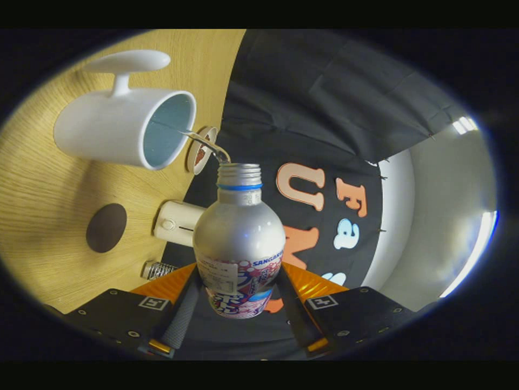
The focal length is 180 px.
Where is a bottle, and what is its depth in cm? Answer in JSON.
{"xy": [240, 231], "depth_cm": 10.0}
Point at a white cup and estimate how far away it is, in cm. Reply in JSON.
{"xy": [114, 126], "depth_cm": 6.7}
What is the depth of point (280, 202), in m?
0.864
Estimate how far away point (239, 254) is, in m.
0.098
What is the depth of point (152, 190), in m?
0.354
